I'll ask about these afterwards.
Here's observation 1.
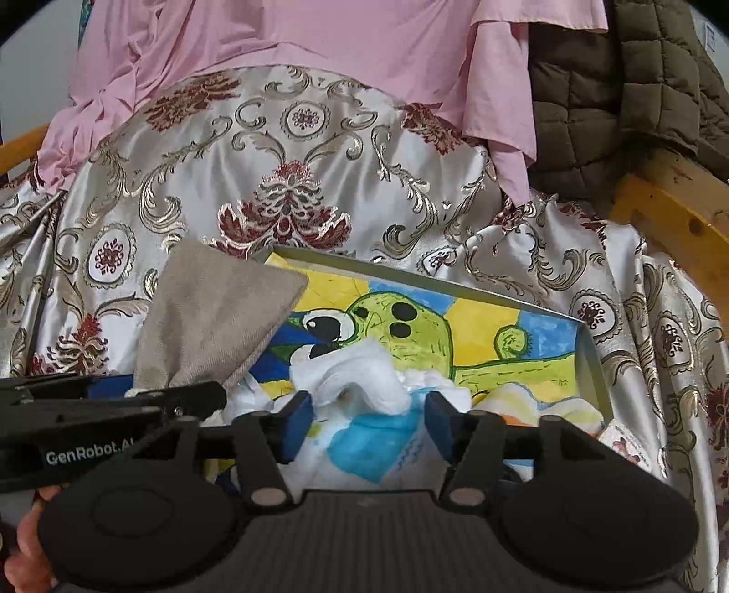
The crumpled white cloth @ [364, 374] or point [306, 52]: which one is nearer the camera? The crumpled white cloth @ [364, 374].
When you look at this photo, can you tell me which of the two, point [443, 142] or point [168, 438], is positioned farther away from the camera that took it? Point [443, 142].
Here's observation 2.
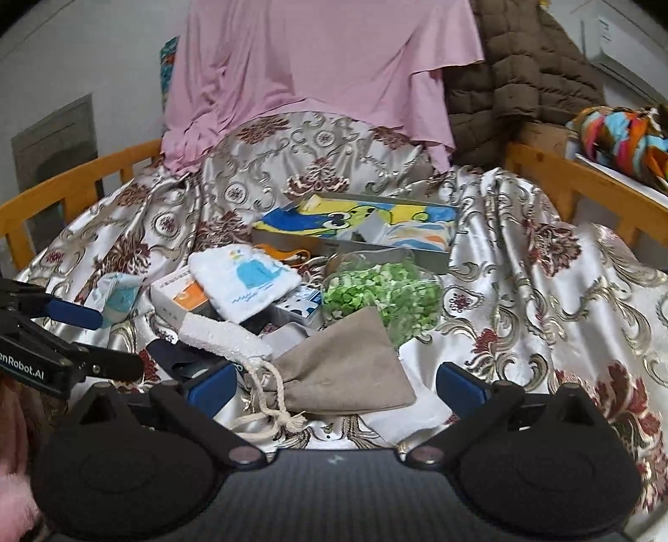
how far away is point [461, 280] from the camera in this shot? Around 41.4 centimetres.
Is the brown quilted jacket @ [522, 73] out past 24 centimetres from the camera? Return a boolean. True
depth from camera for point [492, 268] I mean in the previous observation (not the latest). Around 40.3 centimetres.
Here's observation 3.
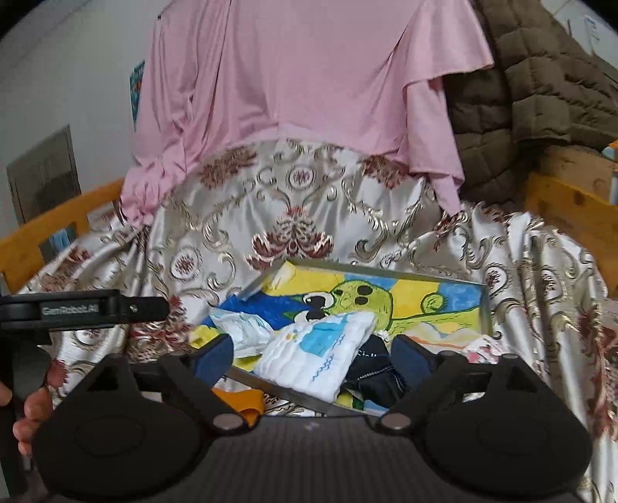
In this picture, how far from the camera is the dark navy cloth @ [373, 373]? Around 24.5 centimetres.
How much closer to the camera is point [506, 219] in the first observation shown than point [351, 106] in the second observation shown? 57.3 centimetres.
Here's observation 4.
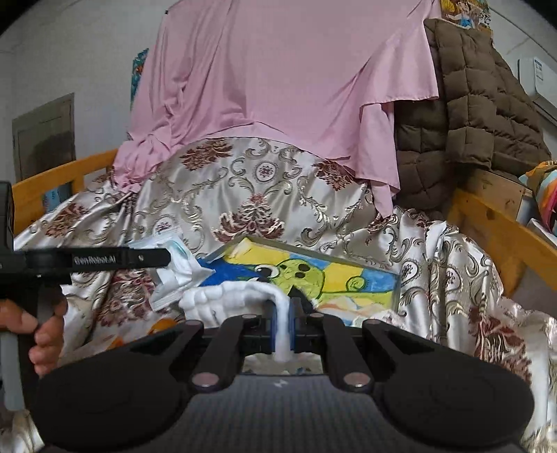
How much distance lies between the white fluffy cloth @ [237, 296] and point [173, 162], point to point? Around 66.0 centimetres.
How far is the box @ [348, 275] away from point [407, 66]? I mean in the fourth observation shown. Around 62.6 centimetres.
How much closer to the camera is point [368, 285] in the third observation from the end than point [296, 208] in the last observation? 22.9 centimetres.
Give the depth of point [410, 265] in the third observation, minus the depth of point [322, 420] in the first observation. 29.9 centimetres.
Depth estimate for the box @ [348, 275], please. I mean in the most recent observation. Around 47.1 centimetres.
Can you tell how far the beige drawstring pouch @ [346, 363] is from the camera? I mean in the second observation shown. Around 26.9 centimetres.
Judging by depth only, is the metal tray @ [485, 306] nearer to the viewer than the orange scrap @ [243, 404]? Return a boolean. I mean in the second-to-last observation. False
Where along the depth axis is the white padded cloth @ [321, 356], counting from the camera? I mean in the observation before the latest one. Around 26.3 centimetres.
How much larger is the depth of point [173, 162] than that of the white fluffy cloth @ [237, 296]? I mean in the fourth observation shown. Around 53.1 centimetres.
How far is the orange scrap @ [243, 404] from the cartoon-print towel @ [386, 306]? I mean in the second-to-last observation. Around 23.8 centimetres.
